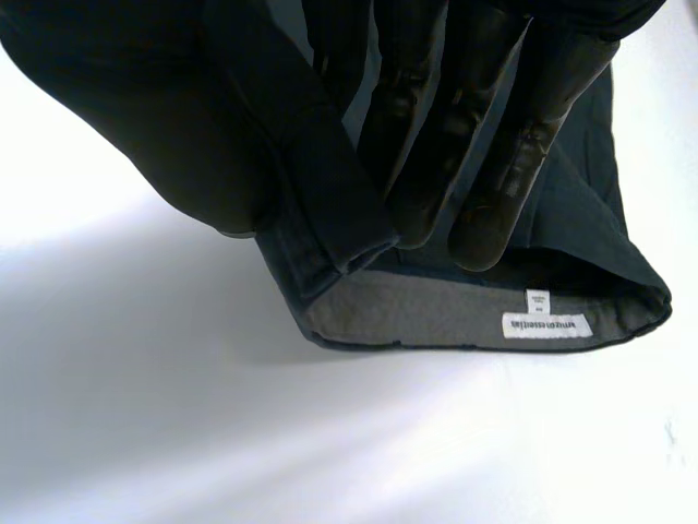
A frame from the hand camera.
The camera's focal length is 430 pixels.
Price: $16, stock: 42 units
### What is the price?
The price is $16.

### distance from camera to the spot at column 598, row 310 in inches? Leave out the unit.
12.6

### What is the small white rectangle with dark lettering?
A clothing label

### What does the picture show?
A black robotic hand is over a dark garment with a grey inner lining, lying on a white surface.

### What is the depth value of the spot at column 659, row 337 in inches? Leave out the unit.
14.6

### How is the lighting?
The light is bright, leaving the white surface washed out in places.

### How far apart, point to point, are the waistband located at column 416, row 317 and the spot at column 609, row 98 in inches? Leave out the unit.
13.5

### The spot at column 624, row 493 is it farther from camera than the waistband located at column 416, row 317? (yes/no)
Yes

